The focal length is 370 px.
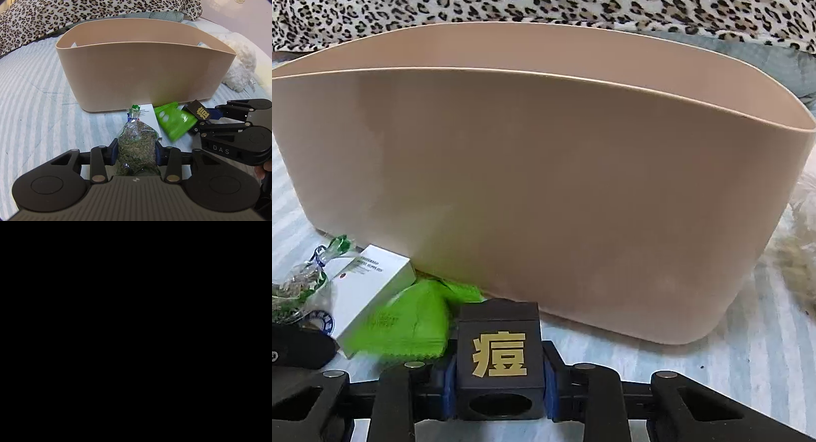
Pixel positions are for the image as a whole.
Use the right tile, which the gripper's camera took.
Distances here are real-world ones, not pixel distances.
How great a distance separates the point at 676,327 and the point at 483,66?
0.872 ft

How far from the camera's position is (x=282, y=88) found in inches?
5.51

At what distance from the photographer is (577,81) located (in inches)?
3.91

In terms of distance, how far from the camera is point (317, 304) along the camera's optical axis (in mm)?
144

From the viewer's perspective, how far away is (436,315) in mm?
137

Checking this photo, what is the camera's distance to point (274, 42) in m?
0.65

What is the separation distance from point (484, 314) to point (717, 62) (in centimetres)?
24.3

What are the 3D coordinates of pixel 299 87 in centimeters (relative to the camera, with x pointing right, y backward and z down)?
(-10.7, -13.4, -6.4)

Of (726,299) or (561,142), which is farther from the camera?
(726,299)

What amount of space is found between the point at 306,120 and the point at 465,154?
9.0 centimetres

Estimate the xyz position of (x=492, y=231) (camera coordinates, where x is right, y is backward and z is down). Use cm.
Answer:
(-2.1, -14.8, 0.4)

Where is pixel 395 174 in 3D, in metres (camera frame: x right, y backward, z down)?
(-0.061, -0.146, -0.020)

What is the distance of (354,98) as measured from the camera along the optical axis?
0.13 meters

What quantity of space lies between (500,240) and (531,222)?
1.9cm

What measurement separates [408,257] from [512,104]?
0.11 metres

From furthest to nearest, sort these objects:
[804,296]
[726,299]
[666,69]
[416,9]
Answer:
[416,9] → [666,69] → [804,296] → [726,299]

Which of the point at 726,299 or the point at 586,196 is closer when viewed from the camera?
the point at 586,196

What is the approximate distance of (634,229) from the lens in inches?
4.94

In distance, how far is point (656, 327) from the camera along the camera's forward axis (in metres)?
0.15

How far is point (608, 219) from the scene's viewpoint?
0.13 meters

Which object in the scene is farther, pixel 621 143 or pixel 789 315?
pixel 789 315

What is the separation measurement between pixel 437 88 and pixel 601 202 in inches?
2.57

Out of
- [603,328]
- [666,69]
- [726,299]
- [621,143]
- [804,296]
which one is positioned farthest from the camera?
[666,69]
